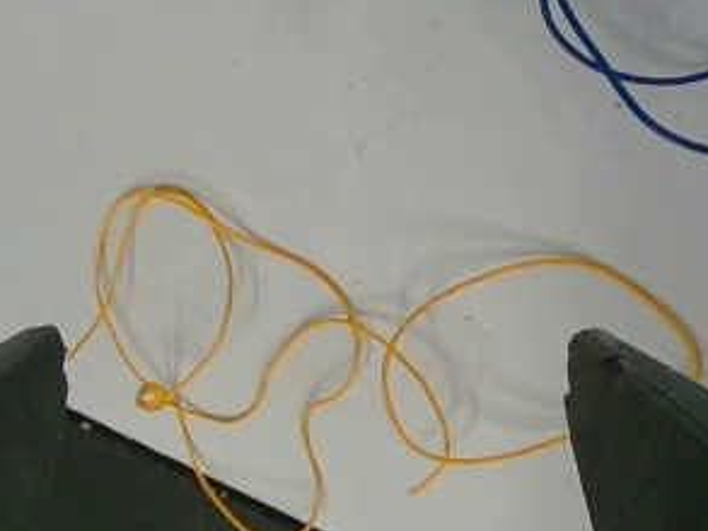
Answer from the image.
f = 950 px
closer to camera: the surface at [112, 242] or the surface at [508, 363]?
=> the surface at [508, 363]
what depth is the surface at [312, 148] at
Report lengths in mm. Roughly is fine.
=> 294 mm
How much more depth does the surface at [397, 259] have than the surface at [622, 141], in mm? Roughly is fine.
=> 56 mm
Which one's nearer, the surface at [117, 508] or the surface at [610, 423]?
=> the surface at [610, 423]
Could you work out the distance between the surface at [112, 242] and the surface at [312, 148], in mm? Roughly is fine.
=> 112 mm
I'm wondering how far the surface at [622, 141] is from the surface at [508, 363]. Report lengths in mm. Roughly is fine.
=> 87 mm
